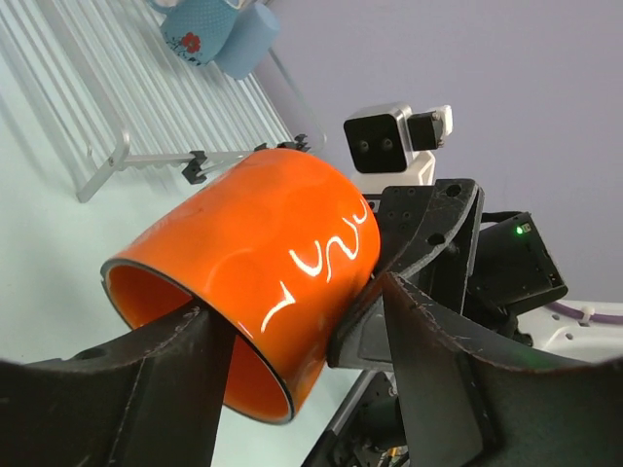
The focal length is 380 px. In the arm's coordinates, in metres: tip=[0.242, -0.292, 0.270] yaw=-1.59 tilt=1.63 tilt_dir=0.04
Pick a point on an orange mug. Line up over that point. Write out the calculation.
Orange mug: pixel (275, 243)
Going straight down, the gripper lands at: (310, 281)
Offset right in the picture: about -0.028 m
Offset up in the picture: about -0.006 m, after correcting for the viewing angle (in raw pixels, the point is above the landing spot)
Picture right, in the arm's axes = (cos(yaw), sin(yaw)) = (cos(-1.59), sin(-1.59)) = (-0.019, -1.000)
Picture up, in the arm's axes = (-sin(yaw), cos(yaw)) = (1.000, -0.019)
Move = offset right * picture right + offset up * picture up = -0.028 * (-0.019, -1.000) + (-0.006) * (1.000, -0.019) = (-0.005, 0.028) m
Target = tip + move = (0.242, -0.292) + (-0.005, 0.028) = (0.237, -0.264) m
Distance to move = sqrt((-0.005)^2 + 0.028^2) = 0.028 m
Lined up to begin with (within 0.02 m)? 0.028 >= 0.02, so no
